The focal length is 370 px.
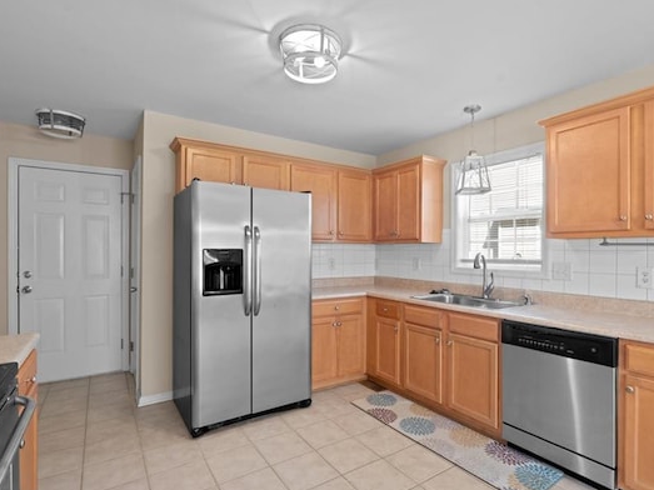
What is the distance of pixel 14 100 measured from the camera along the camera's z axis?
10.0 feet

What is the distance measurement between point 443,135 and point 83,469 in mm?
3866

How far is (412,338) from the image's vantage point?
3192 mm

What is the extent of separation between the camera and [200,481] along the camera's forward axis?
217cm

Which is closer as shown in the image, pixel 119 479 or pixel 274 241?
pixel 119 479

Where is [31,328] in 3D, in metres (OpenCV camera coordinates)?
(-2.85, 0.81, 3.77)

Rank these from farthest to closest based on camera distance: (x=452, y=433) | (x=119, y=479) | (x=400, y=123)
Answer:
(x=400, y=123) → (x=452, y=433) → (x=119, y=479)

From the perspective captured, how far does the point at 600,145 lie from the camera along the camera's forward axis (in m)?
2.24

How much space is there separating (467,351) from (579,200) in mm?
1281

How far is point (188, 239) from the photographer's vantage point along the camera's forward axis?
280 centimetres

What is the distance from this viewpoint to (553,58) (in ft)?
7.29

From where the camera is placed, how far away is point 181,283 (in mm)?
2988

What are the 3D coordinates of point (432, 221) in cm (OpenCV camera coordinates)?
(105, -23, 368)

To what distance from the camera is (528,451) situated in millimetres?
2331

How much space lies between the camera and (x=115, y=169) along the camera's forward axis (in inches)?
160

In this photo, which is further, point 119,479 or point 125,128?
point 125,128

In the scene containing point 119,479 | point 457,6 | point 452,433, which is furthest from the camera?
point 452,433

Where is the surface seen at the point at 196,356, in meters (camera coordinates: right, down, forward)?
(-0.92, 0.79, 2.71)

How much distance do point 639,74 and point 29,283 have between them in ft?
17.3

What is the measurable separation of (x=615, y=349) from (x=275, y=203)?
239cm

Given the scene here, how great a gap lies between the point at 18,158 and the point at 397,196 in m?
3.67

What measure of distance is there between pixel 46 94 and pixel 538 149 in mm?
3802

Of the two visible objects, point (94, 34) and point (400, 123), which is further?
point (400, 123)
